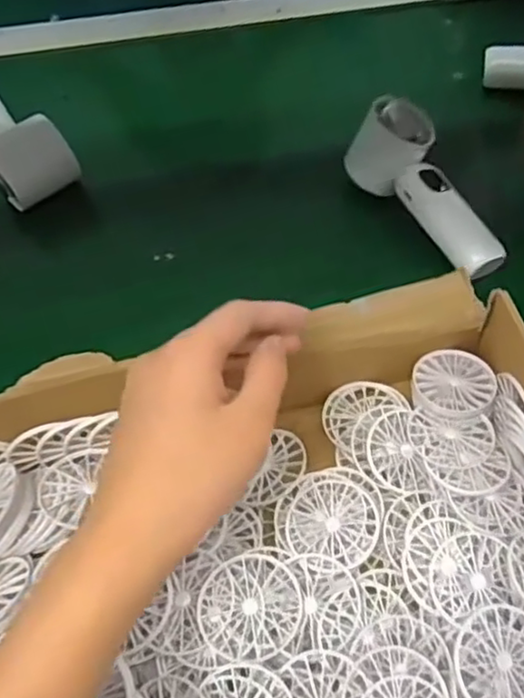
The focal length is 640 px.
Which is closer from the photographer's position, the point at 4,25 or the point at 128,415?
the point at 128,415

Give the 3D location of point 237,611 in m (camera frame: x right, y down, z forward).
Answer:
(-0.011, 0.133, 0.324)

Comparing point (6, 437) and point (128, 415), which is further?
point (6, 437)

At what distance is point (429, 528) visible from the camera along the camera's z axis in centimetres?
34.0

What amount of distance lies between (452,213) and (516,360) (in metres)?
0.157

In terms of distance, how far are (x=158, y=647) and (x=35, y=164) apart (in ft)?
1.176

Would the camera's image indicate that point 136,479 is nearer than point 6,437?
Yes

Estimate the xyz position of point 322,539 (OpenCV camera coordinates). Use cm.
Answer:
(3.4, 10.4, 34.5)

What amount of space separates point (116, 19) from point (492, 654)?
0.628m

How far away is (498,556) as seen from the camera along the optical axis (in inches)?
13.00

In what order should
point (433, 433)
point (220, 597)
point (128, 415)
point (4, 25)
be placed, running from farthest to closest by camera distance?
point (4, 25) > point (433, 433) > point (220, 597) > point (128, 415)

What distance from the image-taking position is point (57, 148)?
0.515 meters

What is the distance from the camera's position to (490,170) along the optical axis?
797mm

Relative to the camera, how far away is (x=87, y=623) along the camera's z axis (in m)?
0.247

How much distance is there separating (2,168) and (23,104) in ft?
1.043

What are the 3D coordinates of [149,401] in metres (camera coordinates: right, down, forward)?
(-0.046, 0.022, 0.276)

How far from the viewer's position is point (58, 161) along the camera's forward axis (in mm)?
517

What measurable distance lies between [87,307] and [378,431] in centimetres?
37.1

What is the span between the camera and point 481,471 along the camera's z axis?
0.351m

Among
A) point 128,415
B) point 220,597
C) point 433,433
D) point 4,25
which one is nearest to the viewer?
point 128,415

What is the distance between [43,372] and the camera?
1.150ft

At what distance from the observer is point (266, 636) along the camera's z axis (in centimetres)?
31.7
